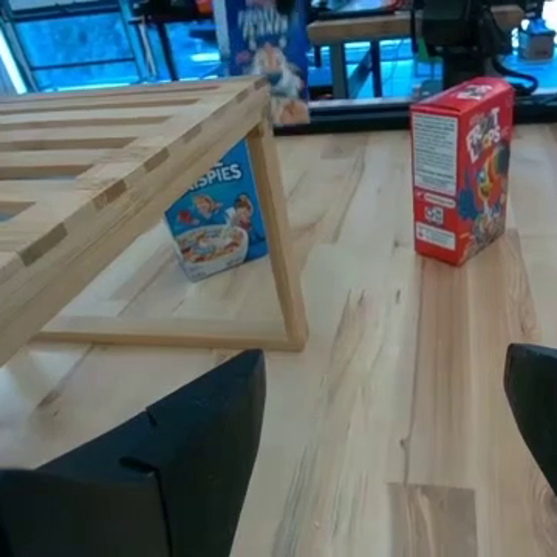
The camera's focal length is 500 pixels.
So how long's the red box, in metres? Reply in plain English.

A ruler laid along the red box would read about 0.14 m.

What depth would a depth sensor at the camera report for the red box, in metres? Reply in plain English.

The camera is separated from the red box by 0.36 m.

